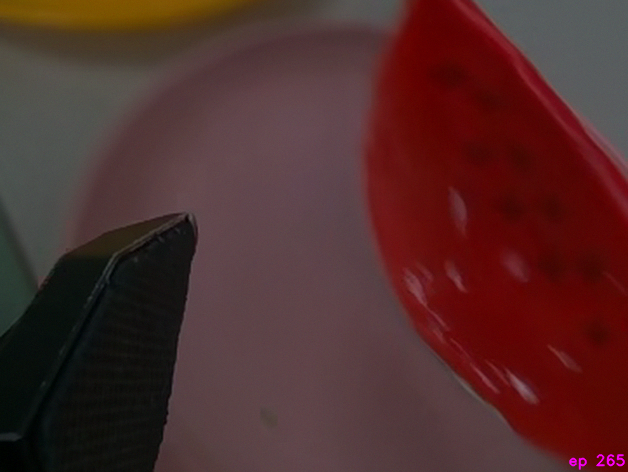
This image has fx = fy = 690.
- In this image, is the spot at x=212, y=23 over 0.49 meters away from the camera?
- no
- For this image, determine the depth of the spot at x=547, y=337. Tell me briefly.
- 0.196 meters.
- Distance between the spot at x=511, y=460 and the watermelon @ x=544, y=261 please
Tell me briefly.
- Best guess: 0.057 meters.
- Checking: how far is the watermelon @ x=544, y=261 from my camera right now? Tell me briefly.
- Its depth is about 0.192 meters.
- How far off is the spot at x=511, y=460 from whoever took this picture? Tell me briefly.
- I'd estimate 0.193 meters.
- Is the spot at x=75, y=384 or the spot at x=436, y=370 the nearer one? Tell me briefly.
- The nearer one is the spot at x=75, y=384.
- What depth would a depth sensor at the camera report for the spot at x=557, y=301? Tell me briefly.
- 0.193 meters or so.
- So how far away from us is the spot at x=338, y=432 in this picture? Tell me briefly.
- It's about 0.193 meters away.
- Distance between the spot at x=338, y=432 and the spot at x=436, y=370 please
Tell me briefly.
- Approximately 0.036 meters.
